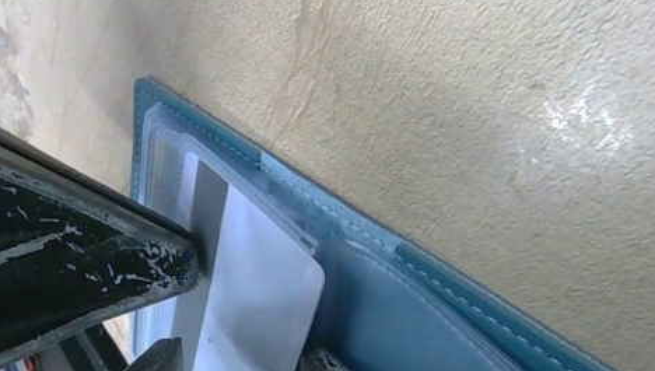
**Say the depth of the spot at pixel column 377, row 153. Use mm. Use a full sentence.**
The spot at pixel column 377, row 153 lies at roughly 122 mm from the camera.

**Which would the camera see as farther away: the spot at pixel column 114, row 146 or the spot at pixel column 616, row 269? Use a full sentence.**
Of the spot at pixel column 114, row 146 and the spot at pixel column 616, row 269, the more remote from the camera is the spot at pixel column 114, row 146.

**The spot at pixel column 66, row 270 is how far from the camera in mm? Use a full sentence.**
The distance from the camera to the spot at pixel column 66, row 270 is 132 mm.

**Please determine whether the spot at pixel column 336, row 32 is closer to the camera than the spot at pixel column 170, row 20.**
yes

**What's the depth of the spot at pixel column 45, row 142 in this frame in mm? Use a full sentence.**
The depth at the spot at pixel column 45, row 142 is 254 mm.

